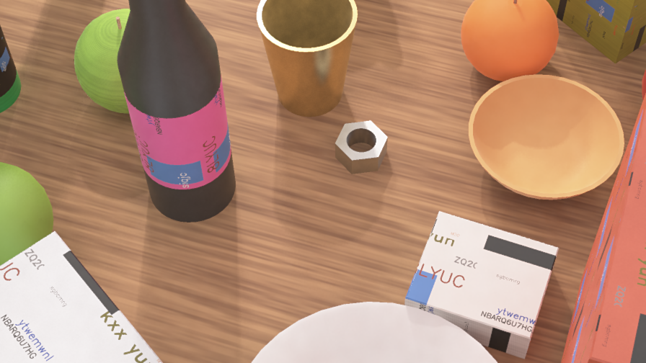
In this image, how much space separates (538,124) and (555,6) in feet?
0.370

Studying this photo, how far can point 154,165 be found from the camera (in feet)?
2.369

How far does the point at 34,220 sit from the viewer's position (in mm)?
710

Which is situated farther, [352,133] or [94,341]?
[352,133]

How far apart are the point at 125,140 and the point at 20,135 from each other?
0.076m

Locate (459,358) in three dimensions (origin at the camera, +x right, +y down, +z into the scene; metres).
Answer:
(0.084, 0.108, 0.690)

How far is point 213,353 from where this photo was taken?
28.06 inches

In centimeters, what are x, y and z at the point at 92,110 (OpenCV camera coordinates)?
(-16.9, -5.2, 82.6)

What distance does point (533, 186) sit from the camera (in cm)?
77.7

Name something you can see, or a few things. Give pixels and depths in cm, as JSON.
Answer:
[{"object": "nut", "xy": [364, 136], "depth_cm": 79.9}, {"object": "bowl", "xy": [546, 136], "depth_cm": 80.2}, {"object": "cup", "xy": [308, 69], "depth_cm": 76.5}, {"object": "box", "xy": [483, 281], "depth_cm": 70.7}]

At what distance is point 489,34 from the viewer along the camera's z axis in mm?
792

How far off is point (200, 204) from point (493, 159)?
0.673 feet

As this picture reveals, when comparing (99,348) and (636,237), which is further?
(99,348)

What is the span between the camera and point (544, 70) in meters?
0.842

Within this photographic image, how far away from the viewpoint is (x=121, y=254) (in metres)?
0.756

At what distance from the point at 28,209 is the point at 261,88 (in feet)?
0.684

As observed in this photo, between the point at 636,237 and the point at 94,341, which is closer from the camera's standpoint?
the point at 636,237

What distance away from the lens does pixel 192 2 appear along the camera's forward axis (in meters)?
0.887
